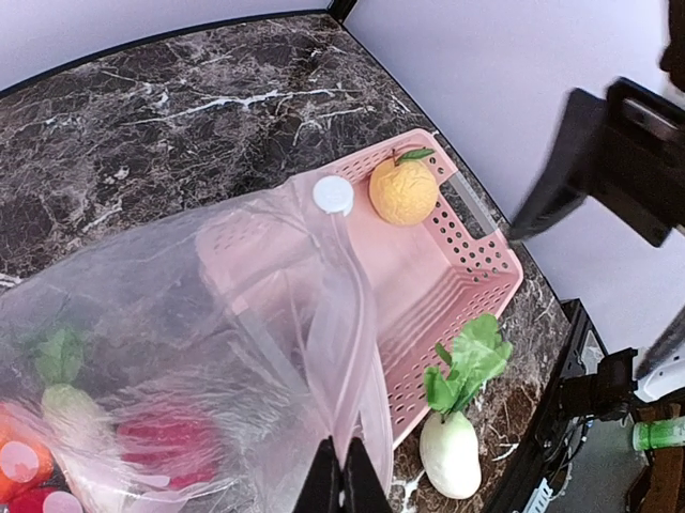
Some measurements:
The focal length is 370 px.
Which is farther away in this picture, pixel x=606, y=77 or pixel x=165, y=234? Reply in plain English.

I'd go with pixel x=606, y=77.

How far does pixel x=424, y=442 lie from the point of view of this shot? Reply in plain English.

Around 29.5 cm.

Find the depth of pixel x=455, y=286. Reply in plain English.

Close to 43.2 cm.

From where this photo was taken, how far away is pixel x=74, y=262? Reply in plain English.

About 25.2 cm.

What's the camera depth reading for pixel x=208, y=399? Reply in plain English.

That's 24.6 cm.

